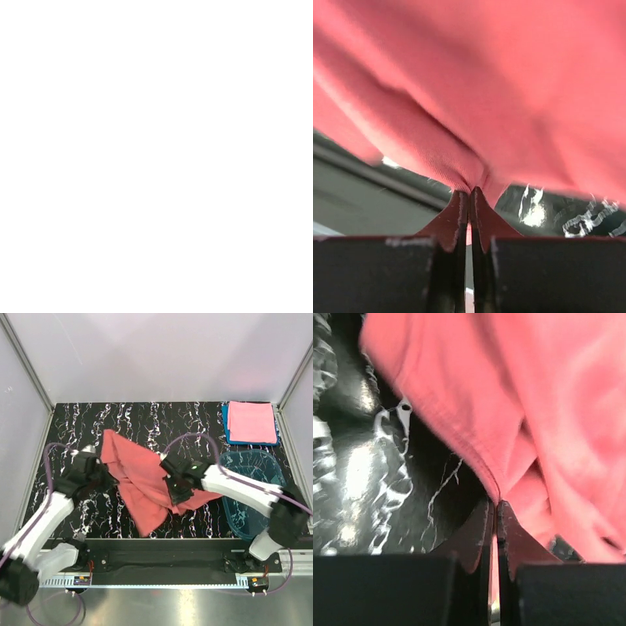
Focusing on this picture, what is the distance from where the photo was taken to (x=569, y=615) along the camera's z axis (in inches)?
1.48

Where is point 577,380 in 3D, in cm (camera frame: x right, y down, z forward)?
(9.5, -7.9, 26.1)

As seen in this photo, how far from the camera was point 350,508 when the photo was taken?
234 millimetres

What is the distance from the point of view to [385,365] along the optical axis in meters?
0.21

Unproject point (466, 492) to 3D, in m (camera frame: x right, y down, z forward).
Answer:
(-0.003, 0.021, 0.279)

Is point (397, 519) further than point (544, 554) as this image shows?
Yes

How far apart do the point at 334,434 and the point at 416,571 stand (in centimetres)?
19.5

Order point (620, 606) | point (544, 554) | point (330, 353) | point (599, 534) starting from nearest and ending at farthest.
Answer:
point (620, 606) → point (544, 554) → point (330, 353) → point (599, 534)

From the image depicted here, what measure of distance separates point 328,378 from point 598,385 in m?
0.23

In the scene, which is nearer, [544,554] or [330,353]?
[544,554]

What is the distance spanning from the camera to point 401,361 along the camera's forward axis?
8.22 inches

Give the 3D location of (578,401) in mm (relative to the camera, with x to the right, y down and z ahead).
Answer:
(100, -63, 271)

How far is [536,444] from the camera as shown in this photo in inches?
9.22

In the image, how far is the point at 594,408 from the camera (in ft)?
0.95

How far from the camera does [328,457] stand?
21.7 cm

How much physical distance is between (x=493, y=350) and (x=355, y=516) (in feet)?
0.51

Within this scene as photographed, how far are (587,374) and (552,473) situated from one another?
3.93 inches

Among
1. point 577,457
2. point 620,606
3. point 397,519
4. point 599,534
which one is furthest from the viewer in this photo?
point 599,534

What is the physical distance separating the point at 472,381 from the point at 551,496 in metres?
0.12

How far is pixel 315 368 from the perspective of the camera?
0.647ft

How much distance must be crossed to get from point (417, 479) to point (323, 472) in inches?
2.65

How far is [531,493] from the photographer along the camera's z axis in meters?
0.25
